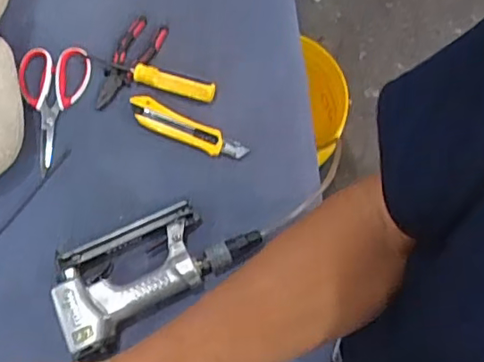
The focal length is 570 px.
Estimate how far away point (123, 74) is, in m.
0.789
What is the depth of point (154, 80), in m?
0.757
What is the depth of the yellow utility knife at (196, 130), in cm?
75.3
